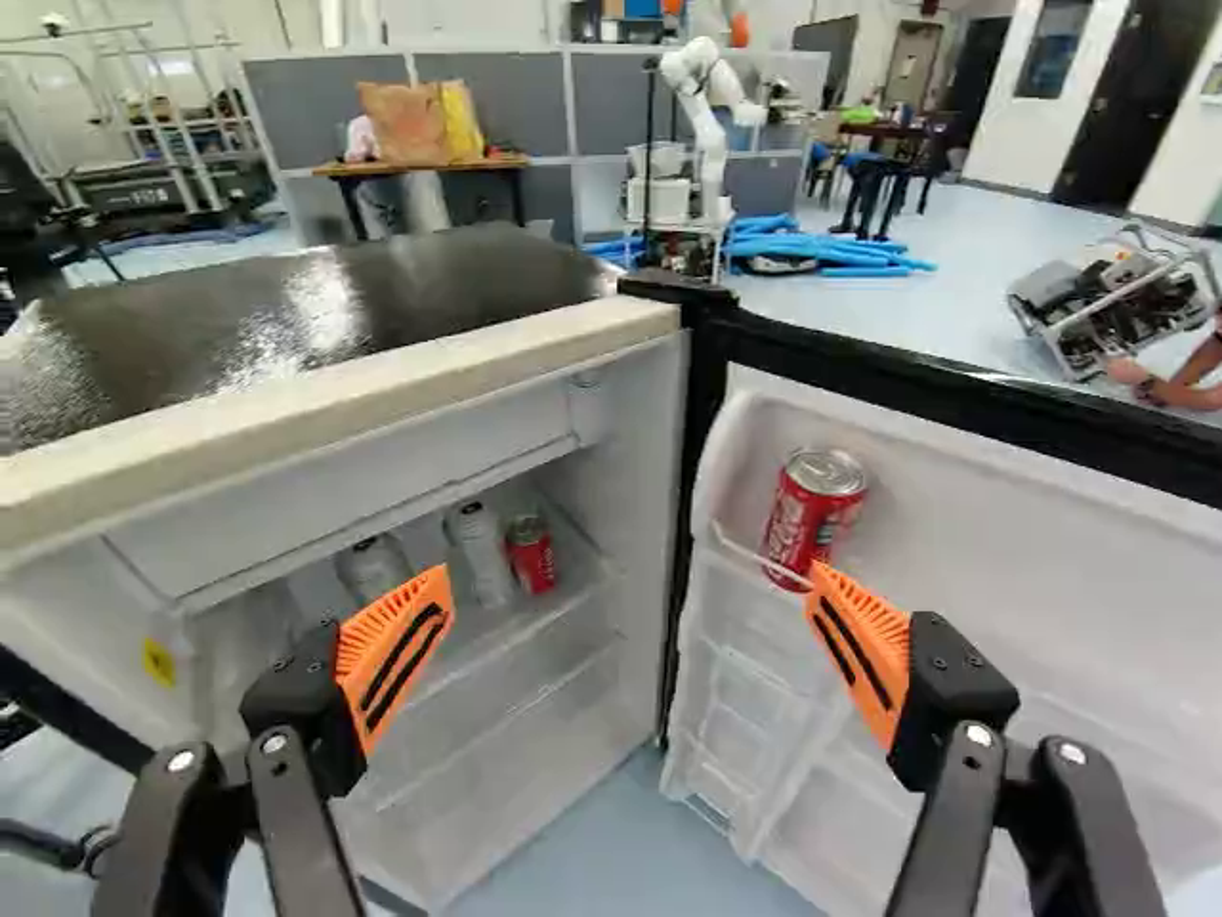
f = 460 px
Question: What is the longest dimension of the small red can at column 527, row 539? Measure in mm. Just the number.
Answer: 106

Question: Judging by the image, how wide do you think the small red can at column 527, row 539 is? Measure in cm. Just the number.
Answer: 5.7

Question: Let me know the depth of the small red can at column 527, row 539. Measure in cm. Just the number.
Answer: 56.2

